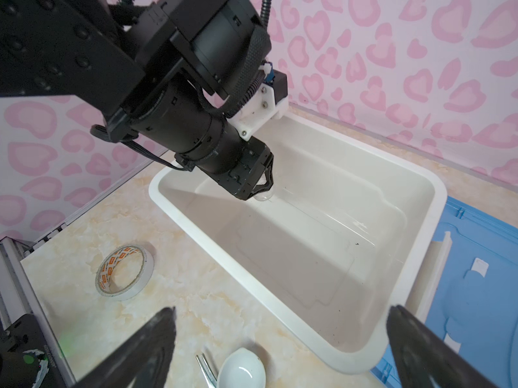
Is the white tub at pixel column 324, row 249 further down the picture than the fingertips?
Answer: No.
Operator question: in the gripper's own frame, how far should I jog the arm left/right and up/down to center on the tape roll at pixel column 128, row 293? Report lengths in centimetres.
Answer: It's 25.9 centimetres to the left and 22.2 centimetres down in the gripper's frame.
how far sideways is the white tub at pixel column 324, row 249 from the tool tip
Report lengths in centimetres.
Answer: 8.5 centimetres to the right or so.
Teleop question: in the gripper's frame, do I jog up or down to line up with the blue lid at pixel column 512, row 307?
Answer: In the gripper frame, pointing straight at the blue lid at pixel column 512, row 307 requires the gripper to move down.
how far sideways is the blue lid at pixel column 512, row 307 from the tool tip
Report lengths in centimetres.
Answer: 34.8 centimetres to the right or so.
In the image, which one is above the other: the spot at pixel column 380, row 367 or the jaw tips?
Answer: In the image, the jaw tips are above the spot at pixel column 380, row 367.
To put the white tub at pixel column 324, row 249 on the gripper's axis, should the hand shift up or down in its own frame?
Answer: In the gripper frame, pointing straight at the white tub at pixel column 324, row 249 requires the gripper to move down.
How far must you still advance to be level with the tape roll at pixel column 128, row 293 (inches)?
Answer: Around 8.0 inches forward.
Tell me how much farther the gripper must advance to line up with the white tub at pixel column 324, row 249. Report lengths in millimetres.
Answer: 253 millimetres in the pointing direction.
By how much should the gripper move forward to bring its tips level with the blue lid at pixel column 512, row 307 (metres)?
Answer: 0.152 metres along the approach axis.
